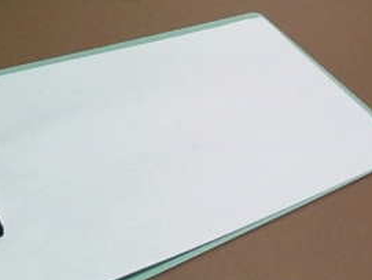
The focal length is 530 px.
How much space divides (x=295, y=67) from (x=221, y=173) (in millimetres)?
148

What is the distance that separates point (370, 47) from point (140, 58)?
217mm

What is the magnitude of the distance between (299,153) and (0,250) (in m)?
0.203

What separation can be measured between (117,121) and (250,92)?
0.108 m

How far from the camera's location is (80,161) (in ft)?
1.215

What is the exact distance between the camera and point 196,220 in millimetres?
333

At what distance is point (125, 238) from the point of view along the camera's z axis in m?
0.323

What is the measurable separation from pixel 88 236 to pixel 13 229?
4.3cm

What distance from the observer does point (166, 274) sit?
0.309 meters

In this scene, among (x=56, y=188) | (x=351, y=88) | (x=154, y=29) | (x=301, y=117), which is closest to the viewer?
(x=56, y=188)

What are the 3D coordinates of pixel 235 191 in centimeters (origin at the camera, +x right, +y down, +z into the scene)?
(3.3, 3.4, 35.3)

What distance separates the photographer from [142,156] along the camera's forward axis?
1.229ft

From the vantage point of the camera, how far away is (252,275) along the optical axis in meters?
0.307

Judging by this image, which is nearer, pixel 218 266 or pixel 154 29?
pixel 218 266

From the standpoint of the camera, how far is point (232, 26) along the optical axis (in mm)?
506

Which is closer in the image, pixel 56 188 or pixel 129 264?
pixel 129 264

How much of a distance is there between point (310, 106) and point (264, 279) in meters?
0.169

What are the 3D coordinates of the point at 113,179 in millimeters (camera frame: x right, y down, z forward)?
(-46, 26, 359)

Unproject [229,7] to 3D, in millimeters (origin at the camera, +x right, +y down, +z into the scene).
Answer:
(45, -132, 535)

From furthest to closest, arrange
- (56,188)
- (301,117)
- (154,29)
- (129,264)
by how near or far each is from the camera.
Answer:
(154,29), (301,117), (56,188), (129,264)

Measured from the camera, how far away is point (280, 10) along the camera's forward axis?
0.535 meters

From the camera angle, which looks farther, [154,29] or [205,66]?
[154,29]

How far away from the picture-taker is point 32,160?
1.215 feet
